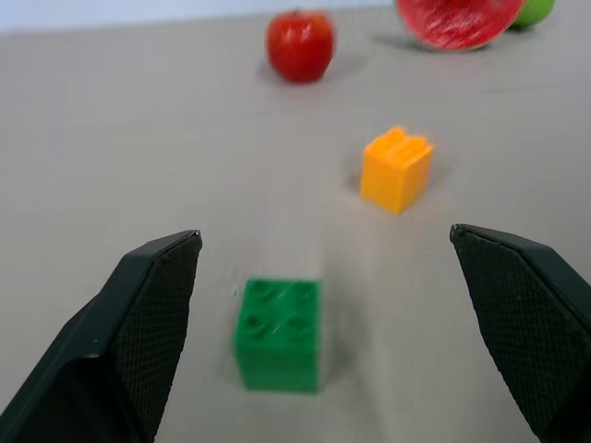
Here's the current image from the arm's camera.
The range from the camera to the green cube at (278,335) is 139 mm.
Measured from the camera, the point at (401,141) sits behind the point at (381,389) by 77 mm.
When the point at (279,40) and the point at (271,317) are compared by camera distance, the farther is the point at (279,40).
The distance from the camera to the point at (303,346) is 136 mm.
